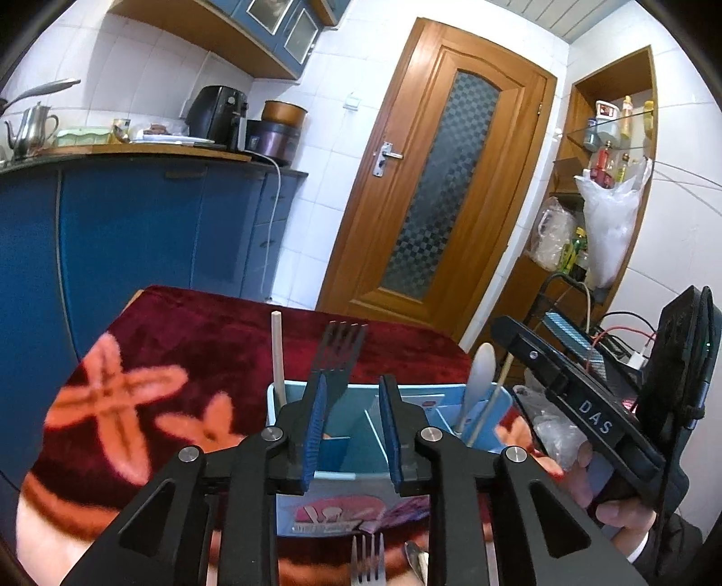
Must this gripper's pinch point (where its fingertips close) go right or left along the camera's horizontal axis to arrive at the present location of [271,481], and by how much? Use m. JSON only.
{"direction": "left", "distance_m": 0.023}

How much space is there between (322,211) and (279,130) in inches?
19.63

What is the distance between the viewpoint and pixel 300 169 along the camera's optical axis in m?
1.340

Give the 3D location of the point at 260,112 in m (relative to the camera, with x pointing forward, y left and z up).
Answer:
(1.227, 0.535, 1.109)

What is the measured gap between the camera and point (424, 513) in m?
0.174

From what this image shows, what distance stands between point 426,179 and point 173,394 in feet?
4.378

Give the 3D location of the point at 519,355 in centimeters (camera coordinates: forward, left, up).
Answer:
(14.7, -10.0, -2.9)

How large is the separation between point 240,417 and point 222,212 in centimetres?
81.0

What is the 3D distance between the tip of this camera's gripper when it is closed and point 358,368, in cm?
22.5

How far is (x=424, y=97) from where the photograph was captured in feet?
3.372

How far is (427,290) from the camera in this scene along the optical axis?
4.778ft

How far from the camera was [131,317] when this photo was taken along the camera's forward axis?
0.264 metres

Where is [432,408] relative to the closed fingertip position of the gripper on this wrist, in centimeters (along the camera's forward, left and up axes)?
(6.4, -5.8, -4.0)

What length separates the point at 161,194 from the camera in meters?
0.518

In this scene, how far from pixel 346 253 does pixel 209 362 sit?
118.1 centimetres

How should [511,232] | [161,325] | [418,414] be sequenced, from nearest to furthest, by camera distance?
[418,414], [161,325], [511,232]

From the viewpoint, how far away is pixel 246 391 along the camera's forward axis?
0.253 meters

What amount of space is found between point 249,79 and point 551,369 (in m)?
1.805

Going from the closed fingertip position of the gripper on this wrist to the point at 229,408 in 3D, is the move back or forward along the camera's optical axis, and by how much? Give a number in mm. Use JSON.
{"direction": "forward", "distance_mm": 96}

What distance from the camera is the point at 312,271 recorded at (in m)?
1.559

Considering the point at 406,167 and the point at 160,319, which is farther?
the point at 406,167

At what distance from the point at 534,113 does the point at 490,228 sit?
0.745 metres

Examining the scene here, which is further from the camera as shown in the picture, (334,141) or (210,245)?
(334,141)

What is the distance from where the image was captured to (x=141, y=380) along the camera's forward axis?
203mm

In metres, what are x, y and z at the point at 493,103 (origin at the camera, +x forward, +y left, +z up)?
(1.005, -0.709, 1.052)

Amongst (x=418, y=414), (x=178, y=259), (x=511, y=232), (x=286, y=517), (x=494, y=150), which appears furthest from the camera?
(x=511, y=232)

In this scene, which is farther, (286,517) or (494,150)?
(494,150)
